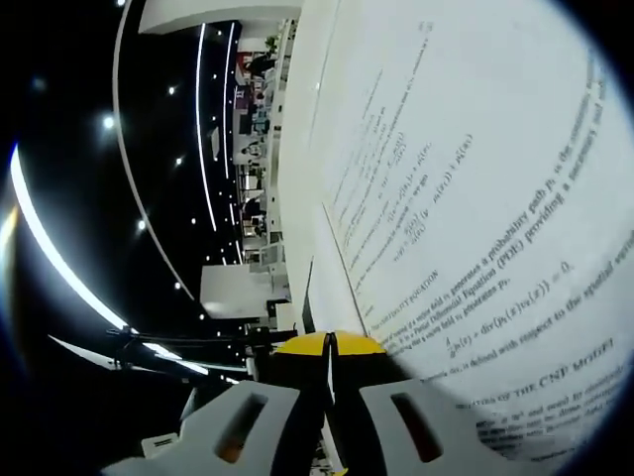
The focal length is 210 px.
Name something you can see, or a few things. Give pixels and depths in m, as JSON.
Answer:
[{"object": "printed page", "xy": [475, 249], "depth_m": 0.043}]

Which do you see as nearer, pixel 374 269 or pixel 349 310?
pixel 374 269

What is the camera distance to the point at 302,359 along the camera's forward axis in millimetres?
81

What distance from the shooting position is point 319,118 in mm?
213

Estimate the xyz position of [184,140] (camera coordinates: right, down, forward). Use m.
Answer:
(-3.032, -2.202, 3.362)

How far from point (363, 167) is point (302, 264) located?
270 mm

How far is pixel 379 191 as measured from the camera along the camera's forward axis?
9.0 cm

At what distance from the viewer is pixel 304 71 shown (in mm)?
299

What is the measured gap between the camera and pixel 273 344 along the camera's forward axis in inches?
21.95

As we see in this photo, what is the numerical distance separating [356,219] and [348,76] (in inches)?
4.71

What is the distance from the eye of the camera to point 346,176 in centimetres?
12.7

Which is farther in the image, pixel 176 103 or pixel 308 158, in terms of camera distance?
pixel 176 103

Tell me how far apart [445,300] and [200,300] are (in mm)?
4913

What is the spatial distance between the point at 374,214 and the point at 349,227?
33 mm

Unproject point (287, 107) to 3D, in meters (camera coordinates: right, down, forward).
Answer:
(-0.120, -0.429, 0.559)

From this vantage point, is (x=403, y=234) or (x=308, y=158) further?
(x=308, y=158)

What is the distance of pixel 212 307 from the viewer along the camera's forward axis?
3954mm

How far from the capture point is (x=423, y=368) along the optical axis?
0.194 ft
